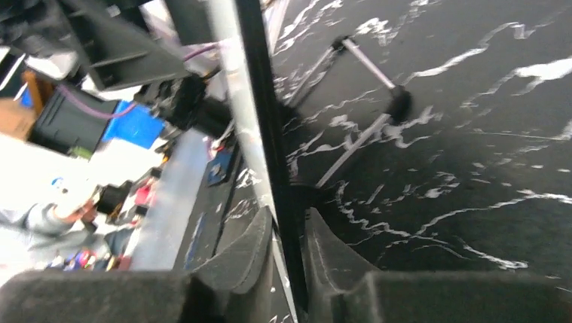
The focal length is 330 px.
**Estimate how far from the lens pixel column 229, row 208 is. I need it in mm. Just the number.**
419

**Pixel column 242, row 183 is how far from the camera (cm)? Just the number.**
41.7

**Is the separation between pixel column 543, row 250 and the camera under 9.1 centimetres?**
no

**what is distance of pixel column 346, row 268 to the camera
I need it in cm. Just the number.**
7.8

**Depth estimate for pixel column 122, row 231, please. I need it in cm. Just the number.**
106.8

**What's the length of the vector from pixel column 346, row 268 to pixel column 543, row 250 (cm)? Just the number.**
10.9

